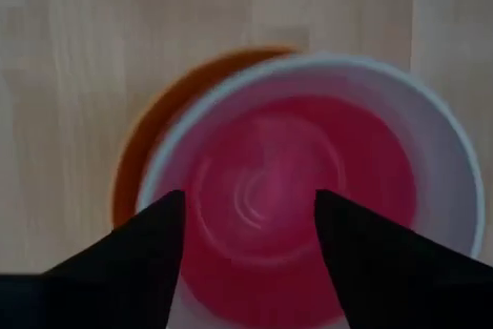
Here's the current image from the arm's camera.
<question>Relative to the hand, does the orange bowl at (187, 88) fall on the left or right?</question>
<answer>The orange bowl at (187, 88)? left.</answer>
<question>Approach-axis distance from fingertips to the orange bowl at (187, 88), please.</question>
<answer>8.6 centimetres.</answer>
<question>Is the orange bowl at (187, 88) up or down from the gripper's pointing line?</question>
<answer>Go up.</answer>
